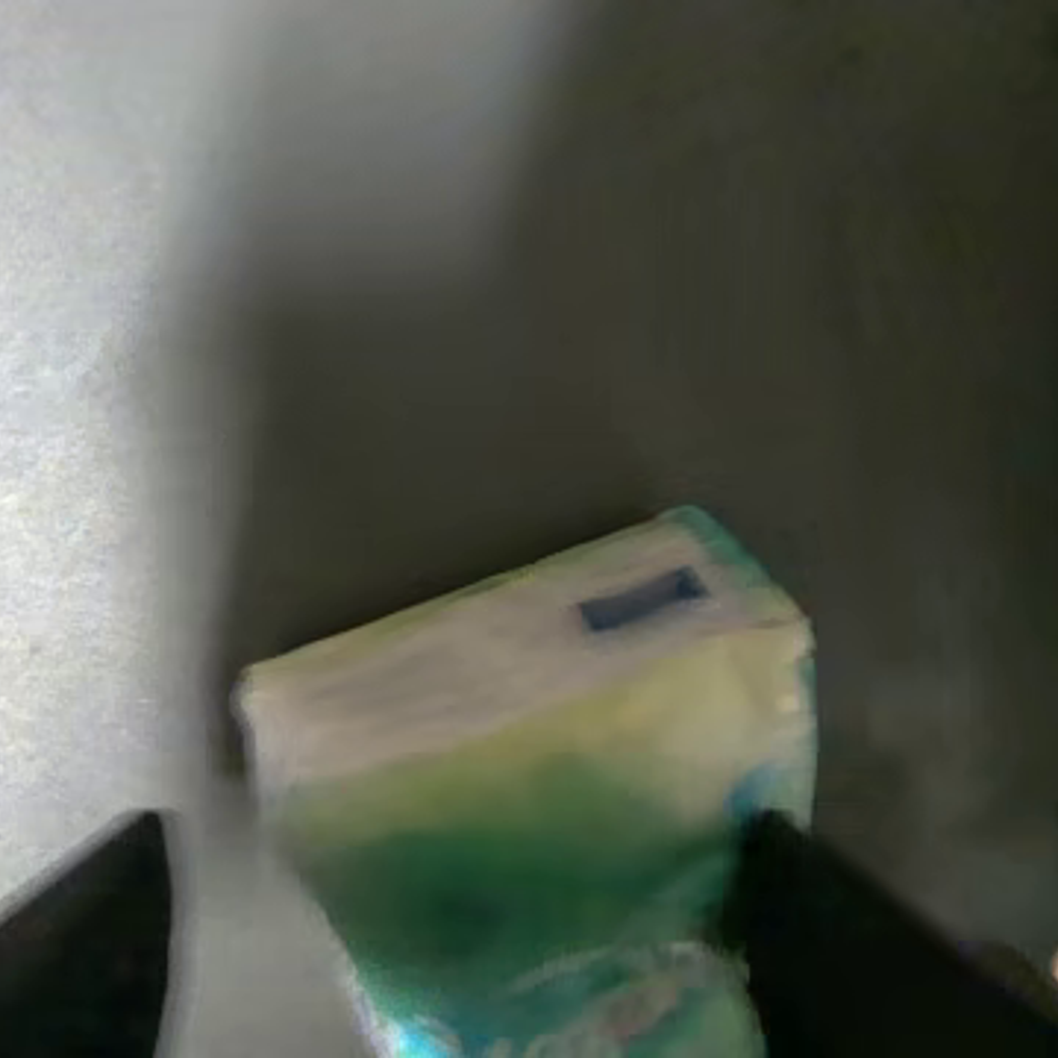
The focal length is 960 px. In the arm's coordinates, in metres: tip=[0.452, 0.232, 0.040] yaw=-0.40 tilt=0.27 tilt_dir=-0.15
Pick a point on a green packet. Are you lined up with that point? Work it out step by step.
Green packet: at (530, 745)
Going straight down, the gripper lands at: (437, 867)
Gap right in the image ≈ 0.005 m
Gap up in the image ≈ 0.022 m
Image right, in the arm's axes = (cos(yaw), sin(yaw)) = (cos(-0.40), sin(-0.40)) = (0.921, -0.389)
Image up, in the arm's axes = (-sin(yaw), cos(yaw)) = (0.389, 0.921)
Move = gap right × image right + gap up × image up = 0.005 × (0.921, -0.389) + 0.022 × (0.389, 0.921) = (0.013, 0.018) m
Goal = tip + move = (0.452, 0.232) + (0.013, 0.018) = (0.465, 0.250) m
Length of the move = √(0.013² + 0.018²) = 0.022 m
Lined up (within 0.02 m)? 0.022 ≥ 0.02, so no
